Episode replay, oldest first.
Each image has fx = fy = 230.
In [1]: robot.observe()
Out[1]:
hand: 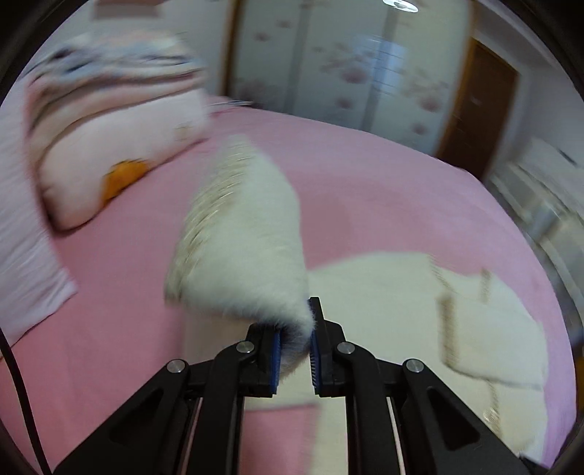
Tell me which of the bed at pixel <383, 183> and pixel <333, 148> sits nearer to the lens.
bed at pixel <383, 183>
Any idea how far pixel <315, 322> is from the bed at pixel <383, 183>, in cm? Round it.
63
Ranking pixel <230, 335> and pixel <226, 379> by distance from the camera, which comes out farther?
pixel <230, 335>
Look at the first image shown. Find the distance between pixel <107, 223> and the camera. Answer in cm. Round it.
34
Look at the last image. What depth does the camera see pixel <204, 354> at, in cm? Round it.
21
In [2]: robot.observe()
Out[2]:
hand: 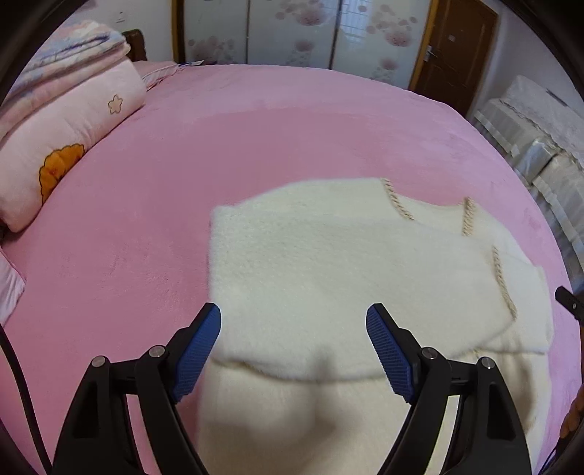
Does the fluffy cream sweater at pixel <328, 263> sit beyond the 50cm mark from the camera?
nope
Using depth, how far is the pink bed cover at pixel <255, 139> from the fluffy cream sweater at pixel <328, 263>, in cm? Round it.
28
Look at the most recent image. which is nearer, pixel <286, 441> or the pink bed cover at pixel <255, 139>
pixel <286, 441>
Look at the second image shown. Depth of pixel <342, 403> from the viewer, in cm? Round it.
15
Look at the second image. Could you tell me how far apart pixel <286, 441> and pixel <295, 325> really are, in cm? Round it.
10
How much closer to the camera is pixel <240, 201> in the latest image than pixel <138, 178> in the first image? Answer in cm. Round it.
18
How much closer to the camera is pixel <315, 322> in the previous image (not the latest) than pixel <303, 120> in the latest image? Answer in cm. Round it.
35
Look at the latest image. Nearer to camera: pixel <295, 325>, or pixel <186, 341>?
pixel <186, 341>
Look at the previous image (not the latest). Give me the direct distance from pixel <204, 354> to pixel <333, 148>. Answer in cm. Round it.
80
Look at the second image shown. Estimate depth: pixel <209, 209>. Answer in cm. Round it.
27
